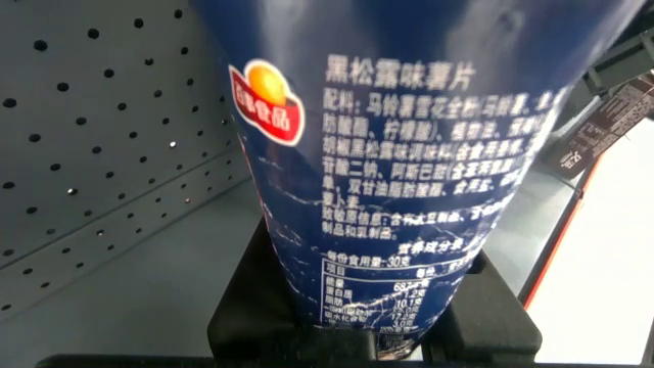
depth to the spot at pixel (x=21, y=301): 25.0 cm
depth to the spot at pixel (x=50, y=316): 25.7 cm
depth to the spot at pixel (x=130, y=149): 24.1 cm
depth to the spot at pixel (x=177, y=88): 23.9 cm
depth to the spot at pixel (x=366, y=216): 4.7 cm
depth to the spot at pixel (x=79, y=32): 17.5 cm
